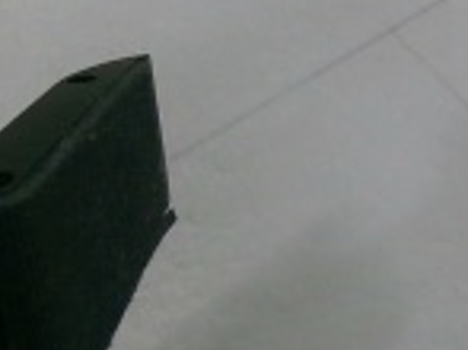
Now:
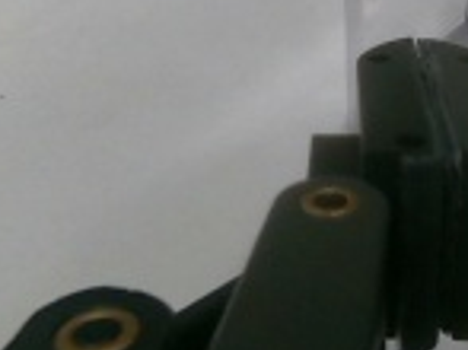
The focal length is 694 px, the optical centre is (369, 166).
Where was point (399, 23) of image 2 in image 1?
out of view
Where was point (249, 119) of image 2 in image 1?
out of view
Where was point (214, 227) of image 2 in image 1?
out of view
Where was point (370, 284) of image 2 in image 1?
on the gripper
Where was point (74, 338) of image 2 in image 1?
on the gripper
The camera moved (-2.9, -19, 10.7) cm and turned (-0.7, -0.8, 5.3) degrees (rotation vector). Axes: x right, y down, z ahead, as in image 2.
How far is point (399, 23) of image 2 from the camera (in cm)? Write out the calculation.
In image 1: out of view, so can't triangulate
Depth by eye ≈ 17.1 cm
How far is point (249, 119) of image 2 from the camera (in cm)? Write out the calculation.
In image 1: out of view, so can't triangulate
Depth by eye ≈ 15.4 cm
